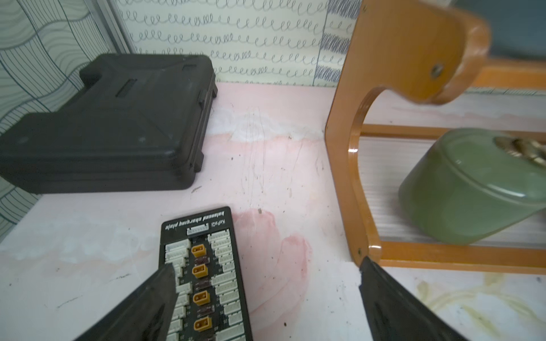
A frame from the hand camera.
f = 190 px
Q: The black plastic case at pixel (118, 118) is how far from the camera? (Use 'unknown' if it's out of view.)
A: 21 centimetres
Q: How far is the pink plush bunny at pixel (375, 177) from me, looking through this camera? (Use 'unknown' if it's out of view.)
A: unknown
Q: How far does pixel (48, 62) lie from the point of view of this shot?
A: 27 centimetres
